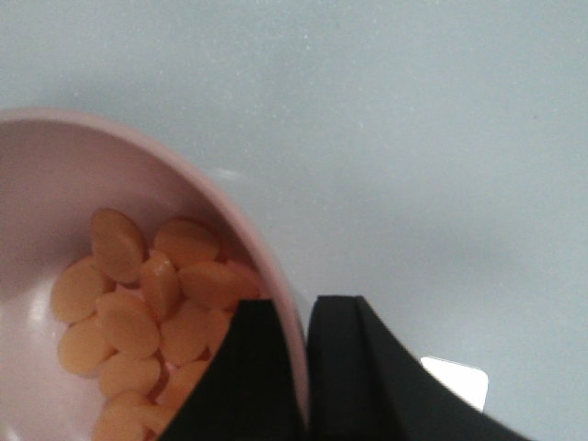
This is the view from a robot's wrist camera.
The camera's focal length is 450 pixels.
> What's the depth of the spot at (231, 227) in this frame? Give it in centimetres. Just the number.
14.5
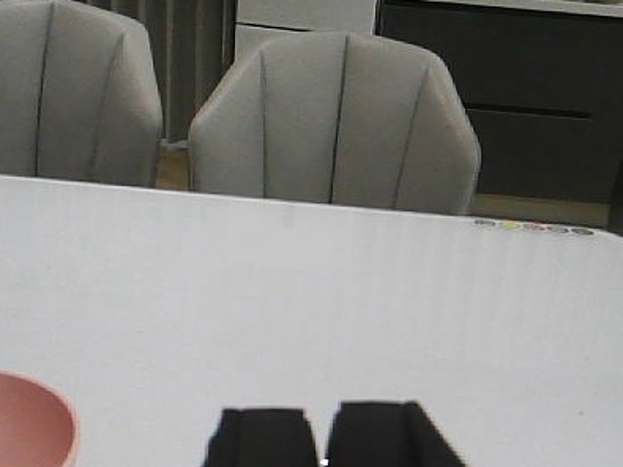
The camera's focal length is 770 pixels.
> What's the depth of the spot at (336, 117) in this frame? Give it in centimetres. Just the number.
127.9
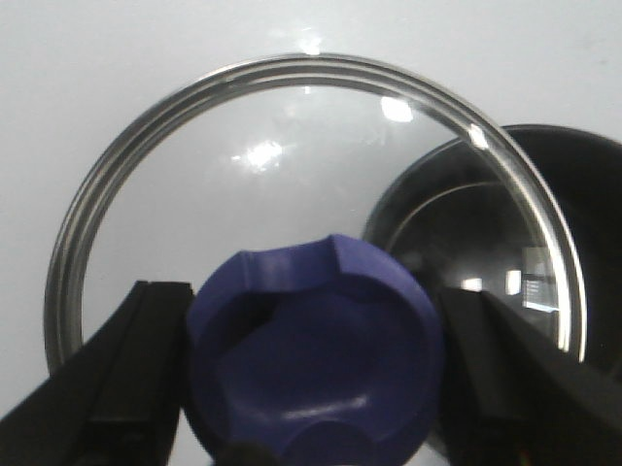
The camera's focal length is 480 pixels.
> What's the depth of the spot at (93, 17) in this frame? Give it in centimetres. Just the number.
37.9
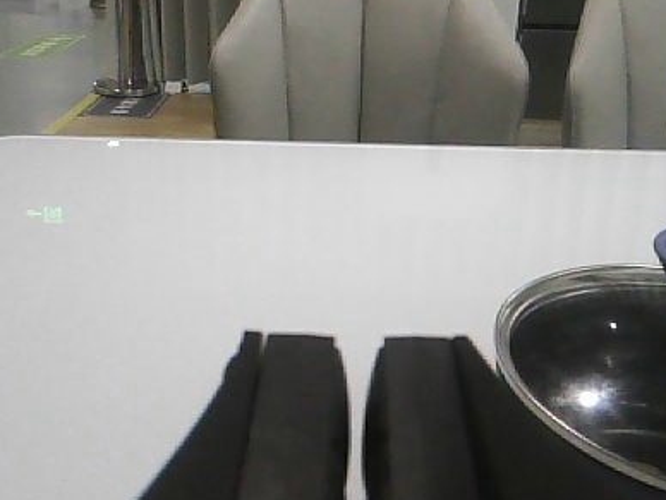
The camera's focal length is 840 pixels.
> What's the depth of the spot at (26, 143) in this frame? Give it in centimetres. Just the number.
84.0
